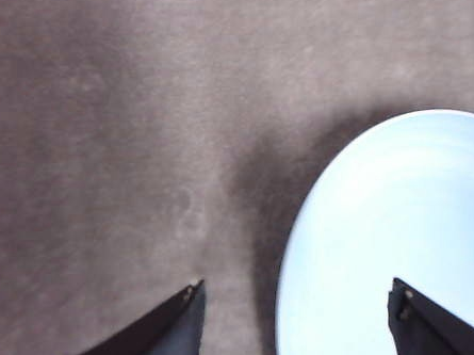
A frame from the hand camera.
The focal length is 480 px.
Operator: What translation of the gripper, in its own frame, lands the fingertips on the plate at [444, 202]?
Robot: 0.081 m right, then 0.023 m down, then 0.133 m forward
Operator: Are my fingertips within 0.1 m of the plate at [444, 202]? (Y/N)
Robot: N
